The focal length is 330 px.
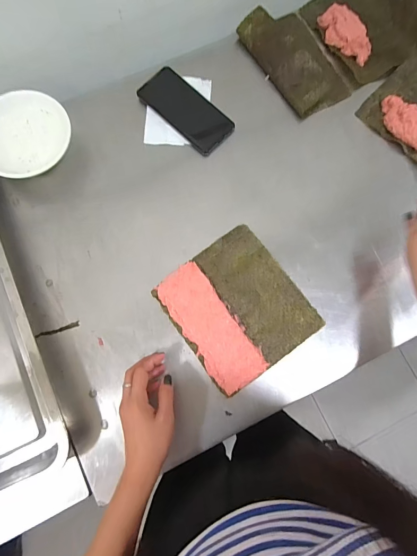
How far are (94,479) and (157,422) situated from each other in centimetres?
14.7

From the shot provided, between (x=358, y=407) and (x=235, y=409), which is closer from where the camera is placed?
(x=235, y=409)

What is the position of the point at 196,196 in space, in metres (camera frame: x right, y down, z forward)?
(-0.020, -0.132, 0.528)

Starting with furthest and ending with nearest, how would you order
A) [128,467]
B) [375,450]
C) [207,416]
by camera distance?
1. [375,450]
2. [207,416]
3. [128,467]

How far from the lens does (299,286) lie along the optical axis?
1.643 ft

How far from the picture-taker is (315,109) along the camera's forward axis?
0.562 m

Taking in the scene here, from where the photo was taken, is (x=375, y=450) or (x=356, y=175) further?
(x=375, y=450)

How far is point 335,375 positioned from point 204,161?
388 millimetres

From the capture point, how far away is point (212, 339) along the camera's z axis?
47.3 centimetres

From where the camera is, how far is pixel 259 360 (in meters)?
0.467

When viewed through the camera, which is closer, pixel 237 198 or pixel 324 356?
pixel 324 356

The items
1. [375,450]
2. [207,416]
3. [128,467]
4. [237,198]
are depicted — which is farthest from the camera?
[375,450]

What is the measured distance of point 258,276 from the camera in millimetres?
502

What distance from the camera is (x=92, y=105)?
56.4 centimetres

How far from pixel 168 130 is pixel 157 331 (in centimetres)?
33.3

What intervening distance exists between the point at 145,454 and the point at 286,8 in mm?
762

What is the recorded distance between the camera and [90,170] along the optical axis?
54.1 centimetres

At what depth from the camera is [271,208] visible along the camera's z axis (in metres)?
0.527

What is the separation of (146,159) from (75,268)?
8.41 inches

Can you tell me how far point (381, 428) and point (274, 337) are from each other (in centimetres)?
96.4

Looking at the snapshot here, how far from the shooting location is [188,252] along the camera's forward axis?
514 millimetres

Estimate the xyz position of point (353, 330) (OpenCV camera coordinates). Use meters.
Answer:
(0.215, 0.078, 0.484)

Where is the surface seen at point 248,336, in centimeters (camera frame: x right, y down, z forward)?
(5.8, 8.6, 47.7)
